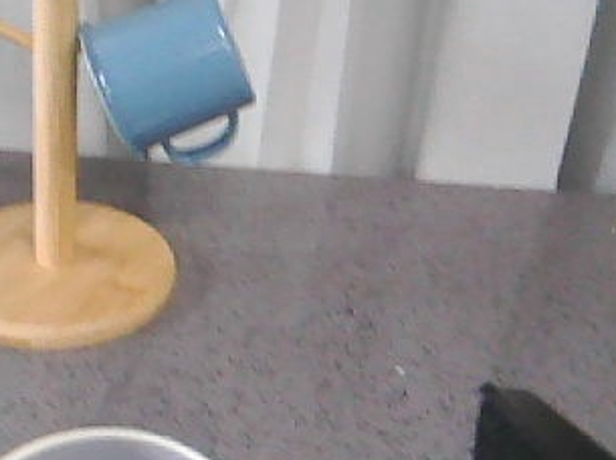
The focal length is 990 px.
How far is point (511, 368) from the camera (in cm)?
50.5
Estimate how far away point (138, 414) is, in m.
0.46
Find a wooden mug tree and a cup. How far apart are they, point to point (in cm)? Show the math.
Wooden mug tree: pixel (55, 271), depth ≈ 53.2 cm
Cup: pixel (168, 71), depth ≈ 46.1 cm
Offset in the image plane ≈ 11.7 cm
Depth offset = 53.2 - 46.1 = 7.1 cm
Straight-line distance = √(offset in the image plane² + depth offset²) = √(11.7² + 7.1²) = 13.7 cm
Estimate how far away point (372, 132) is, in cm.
68.0
